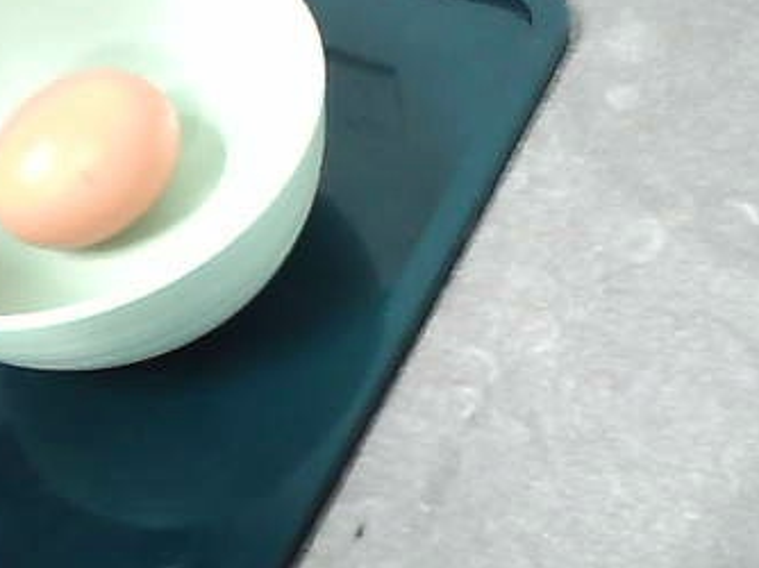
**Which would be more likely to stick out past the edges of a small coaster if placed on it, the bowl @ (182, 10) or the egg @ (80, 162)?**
The bowl.

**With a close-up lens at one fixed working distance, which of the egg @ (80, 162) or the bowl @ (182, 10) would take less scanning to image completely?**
The egg.

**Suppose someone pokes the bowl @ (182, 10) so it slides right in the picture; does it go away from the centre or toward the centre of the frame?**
Toward the centre.

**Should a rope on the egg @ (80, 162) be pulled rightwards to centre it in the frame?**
Yes.

